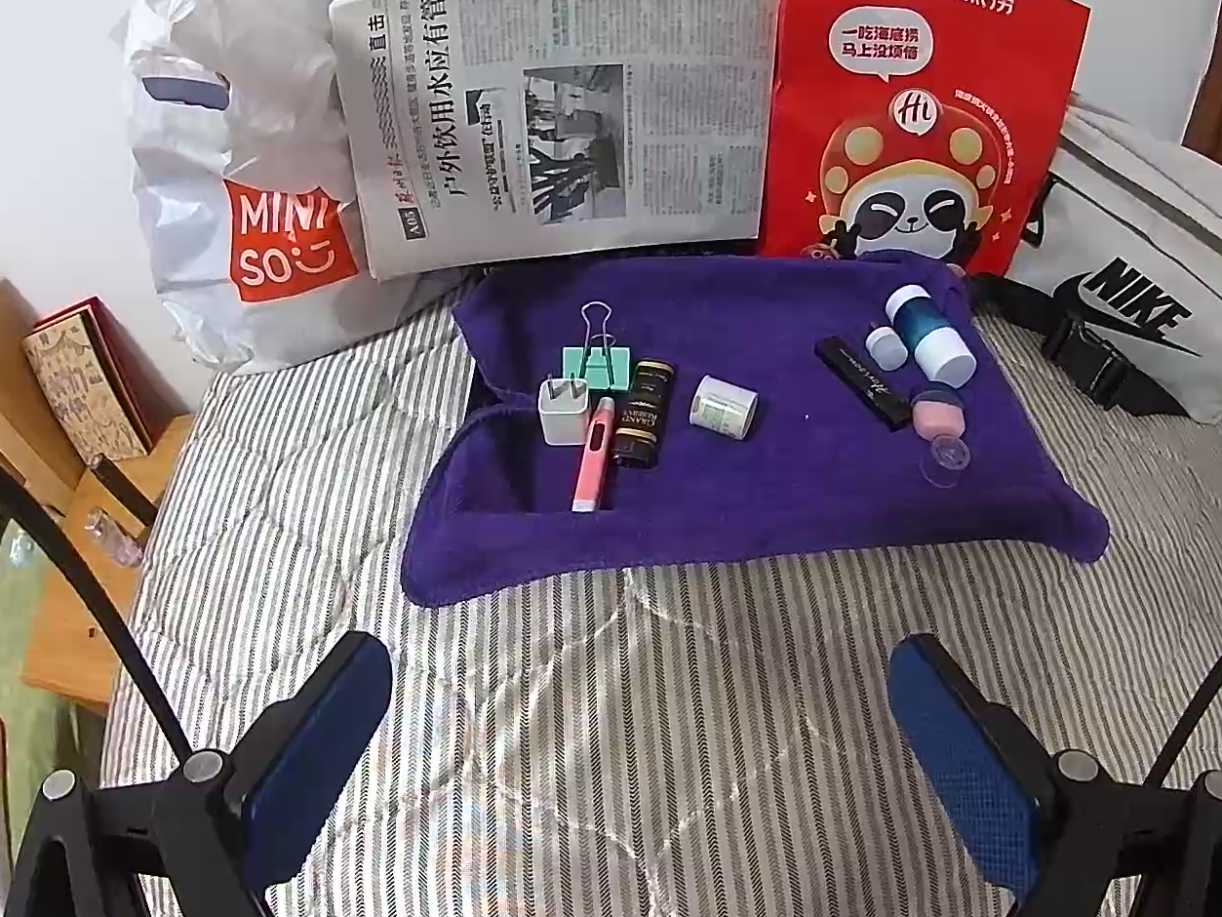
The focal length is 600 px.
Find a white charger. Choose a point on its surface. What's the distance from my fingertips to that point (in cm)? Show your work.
Where the fingertips would meet: pixel (637, 622), depth ~ 13.1 cm
White charger: pixel (563, 410), depth ~ 32.2 cm
Ahead = object depth - fingertip depth = 32.2 - 13.1 = 19.1 cm
Right of the fingertips ~ -4.0 cm
Down from the fingertips ~ -6.5 cm
Straight-line distance = sqrt(ahead**2 + right**2 + down**2) = sqrt(19.1**2 + (-4.0)**2 + (-6.5)**2) = 20.6 cm
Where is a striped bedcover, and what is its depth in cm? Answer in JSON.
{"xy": [650, 766], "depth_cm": 24.1}
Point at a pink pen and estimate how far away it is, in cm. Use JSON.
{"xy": [594, 454], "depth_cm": 31.9}
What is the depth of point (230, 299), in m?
0.322
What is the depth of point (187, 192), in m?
0.270
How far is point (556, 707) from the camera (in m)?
0.258
